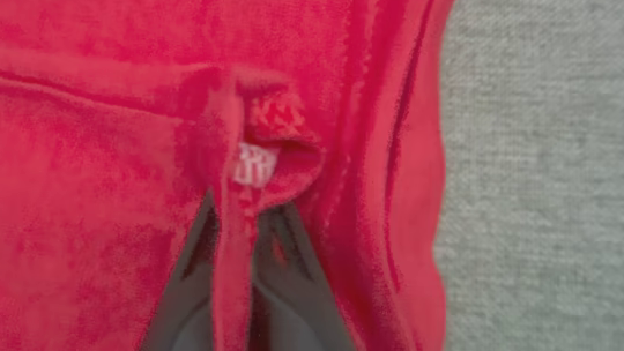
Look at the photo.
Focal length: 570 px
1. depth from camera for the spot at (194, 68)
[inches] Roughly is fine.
4 in
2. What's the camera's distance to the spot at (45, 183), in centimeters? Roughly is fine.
10 cm
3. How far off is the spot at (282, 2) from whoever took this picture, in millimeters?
103 mm
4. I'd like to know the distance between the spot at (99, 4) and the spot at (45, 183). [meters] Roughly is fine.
0.04 m
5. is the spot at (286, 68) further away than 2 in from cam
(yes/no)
yes
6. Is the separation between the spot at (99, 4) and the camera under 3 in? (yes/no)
no
